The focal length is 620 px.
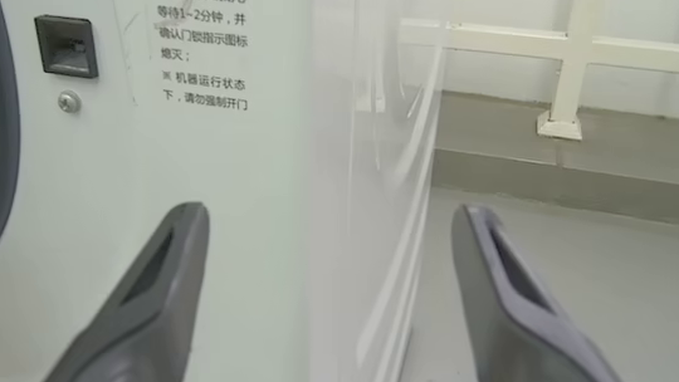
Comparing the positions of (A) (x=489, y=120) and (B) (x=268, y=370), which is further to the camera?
(A) (x=489, y=120)

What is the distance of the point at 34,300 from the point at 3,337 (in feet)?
0.142

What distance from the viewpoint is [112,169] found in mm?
240

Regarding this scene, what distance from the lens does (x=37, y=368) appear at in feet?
1.046

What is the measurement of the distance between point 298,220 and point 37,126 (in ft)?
0.395

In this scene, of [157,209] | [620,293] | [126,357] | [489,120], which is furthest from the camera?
[489,120]

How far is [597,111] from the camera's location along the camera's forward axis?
4.016ft

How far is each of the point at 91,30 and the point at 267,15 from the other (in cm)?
7.8

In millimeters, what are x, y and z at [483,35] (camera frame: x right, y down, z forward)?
(254, -274, 1099)

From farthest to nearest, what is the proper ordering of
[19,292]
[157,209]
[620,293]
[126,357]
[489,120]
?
1. [489,120]
2. [620,293]
3. [19,292]
4. [157,209]
5. [126,357]

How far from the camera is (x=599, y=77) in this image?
1184mm

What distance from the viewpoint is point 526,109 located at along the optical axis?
120.4 centimetres

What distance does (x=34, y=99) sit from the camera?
239mm

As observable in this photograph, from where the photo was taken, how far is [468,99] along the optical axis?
1230 mm

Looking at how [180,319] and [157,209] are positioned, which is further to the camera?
[157,209]

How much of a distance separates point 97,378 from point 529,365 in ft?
0.173

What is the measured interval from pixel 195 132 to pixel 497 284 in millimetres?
137

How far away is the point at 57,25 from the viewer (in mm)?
217

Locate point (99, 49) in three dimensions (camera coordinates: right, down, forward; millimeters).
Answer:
(-87, -51, 218)

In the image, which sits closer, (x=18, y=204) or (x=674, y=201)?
(x=18, y=204)

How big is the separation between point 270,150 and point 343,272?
0.320 feet

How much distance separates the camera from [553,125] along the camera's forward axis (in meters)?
1.106

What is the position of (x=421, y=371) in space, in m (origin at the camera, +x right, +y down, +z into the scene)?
(0.094, 0.211, 0.729)
